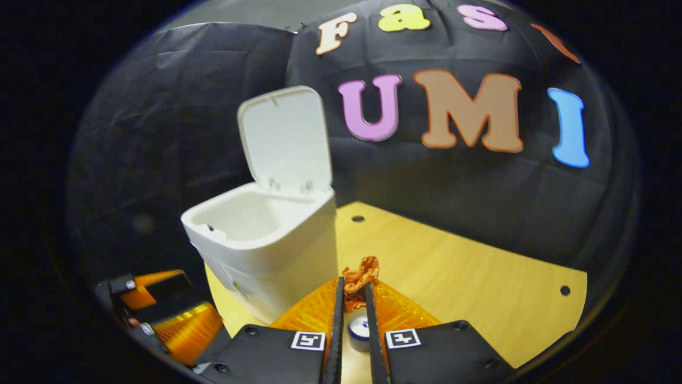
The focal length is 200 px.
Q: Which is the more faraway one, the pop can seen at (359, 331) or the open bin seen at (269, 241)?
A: pop can
